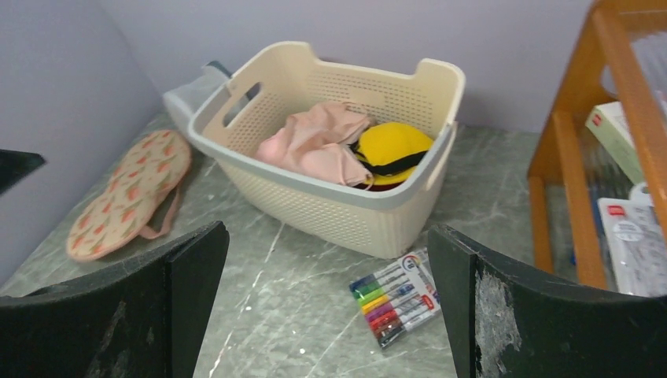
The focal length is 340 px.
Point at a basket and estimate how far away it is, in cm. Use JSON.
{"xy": [371, 222], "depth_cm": 43.8}
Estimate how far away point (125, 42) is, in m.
0.84
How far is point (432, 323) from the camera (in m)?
0.47
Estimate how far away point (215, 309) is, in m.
0.54
